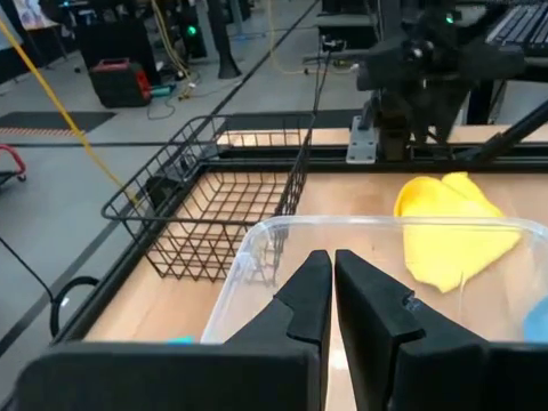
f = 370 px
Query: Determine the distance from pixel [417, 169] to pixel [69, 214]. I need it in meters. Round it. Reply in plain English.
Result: I get 2.4 metres.
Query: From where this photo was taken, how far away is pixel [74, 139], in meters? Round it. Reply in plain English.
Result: 3.4 metres, roughly.
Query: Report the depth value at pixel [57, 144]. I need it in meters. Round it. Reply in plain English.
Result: 3.4 metres, roughly.
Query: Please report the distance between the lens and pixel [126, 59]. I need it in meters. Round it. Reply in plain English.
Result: The depth is 3.9 metres.
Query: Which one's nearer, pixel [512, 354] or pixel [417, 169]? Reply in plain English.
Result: Pixel [512, 354], it seems.
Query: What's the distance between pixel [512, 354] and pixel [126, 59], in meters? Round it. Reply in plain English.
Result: Best guess: 4.4 metres.
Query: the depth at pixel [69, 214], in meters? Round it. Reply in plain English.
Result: Somewhere near 2.4 metres.
